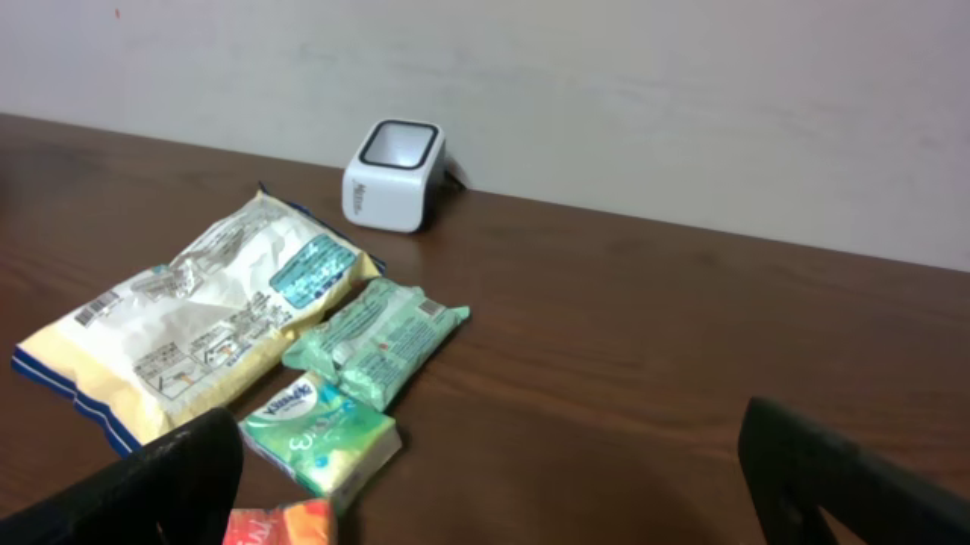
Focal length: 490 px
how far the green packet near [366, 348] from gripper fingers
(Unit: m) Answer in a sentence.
The distance from the fingertips to the green packet near [366, 348] is 0.234 meters.

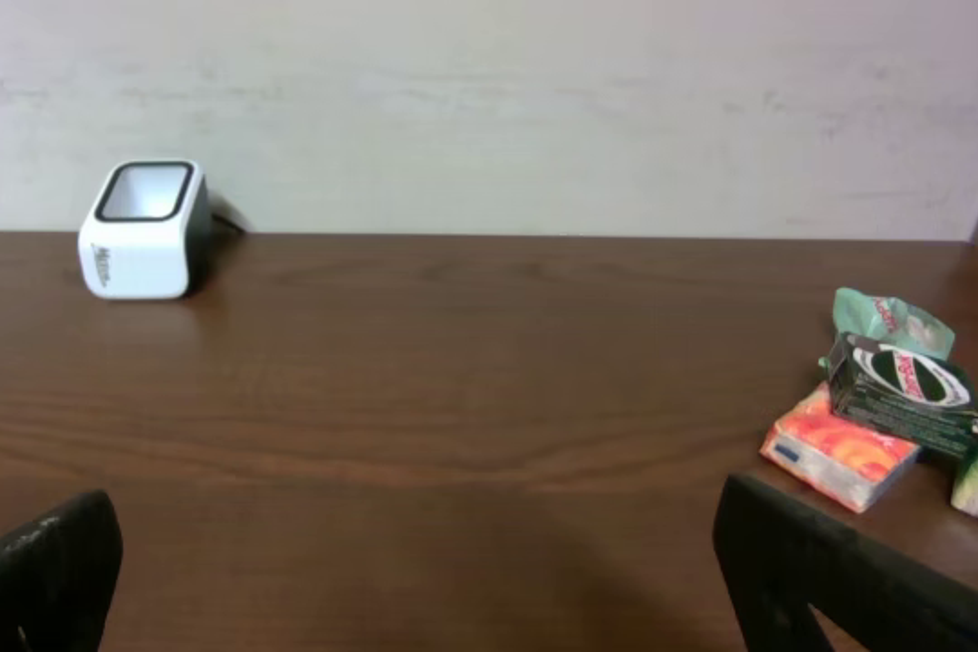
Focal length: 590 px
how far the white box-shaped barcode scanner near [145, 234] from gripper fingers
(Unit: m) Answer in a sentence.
The distance from the fingertips to the white box-shaped barcode scanner near [145, 234] is 0.437 meters.

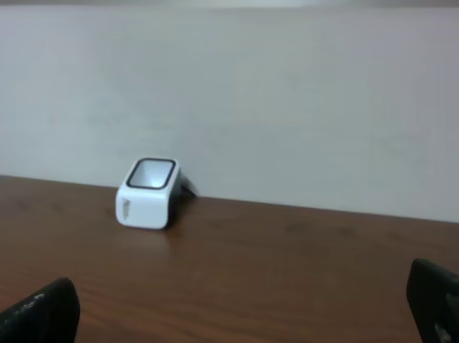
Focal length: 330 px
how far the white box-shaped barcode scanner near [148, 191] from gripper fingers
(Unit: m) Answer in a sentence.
The distance from the fingertips to the white box-shaped barcode scanner near [148, 191] is 0.445 meters.

